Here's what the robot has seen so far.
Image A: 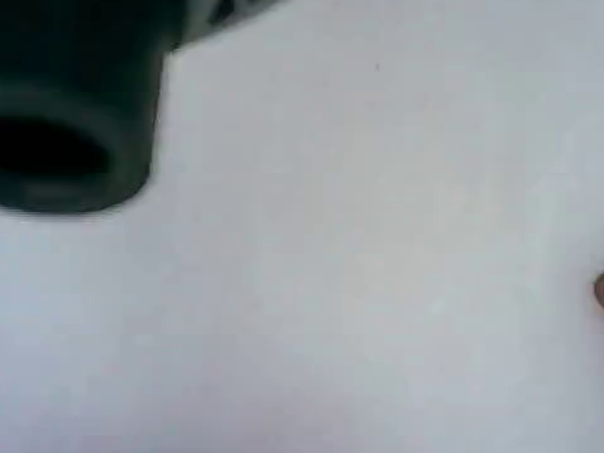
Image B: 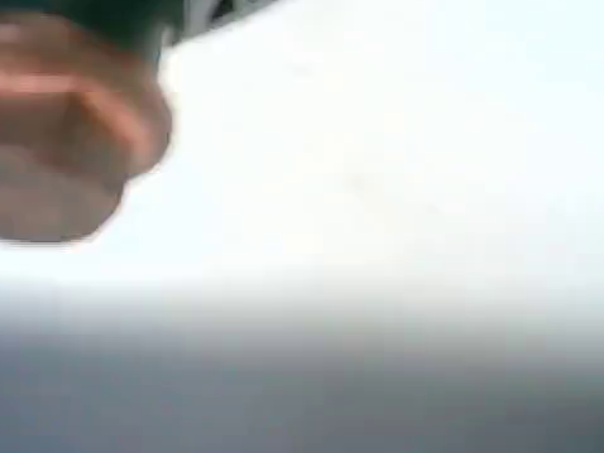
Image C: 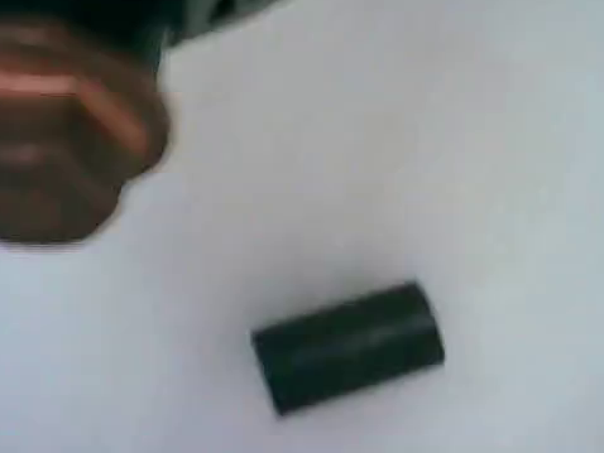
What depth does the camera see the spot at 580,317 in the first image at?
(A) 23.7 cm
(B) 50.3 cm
A
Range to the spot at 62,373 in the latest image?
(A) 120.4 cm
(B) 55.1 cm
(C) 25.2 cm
C
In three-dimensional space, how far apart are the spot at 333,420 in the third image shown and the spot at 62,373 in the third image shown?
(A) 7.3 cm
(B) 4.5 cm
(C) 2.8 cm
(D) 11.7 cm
D
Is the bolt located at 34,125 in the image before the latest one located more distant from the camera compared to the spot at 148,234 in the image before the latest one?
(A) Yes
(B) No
B
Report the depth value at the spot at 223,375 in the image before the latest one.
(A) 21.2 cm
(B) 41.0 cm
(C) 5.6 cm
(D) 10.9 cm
A
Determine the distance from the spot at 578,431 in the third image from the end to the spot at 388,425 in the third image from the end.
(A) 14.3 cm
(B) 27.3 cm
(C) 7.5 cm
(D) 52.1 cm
C
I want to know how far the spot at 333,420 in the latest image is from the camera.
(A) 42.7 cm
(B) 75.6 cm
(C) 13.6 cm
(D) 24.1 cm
D
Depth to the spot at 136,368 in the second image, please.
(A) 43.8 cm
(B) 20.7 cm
B
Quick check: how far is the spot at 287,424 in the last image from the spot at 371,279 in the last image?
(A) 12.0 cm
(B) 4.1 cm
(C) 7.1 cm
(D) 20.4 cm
C
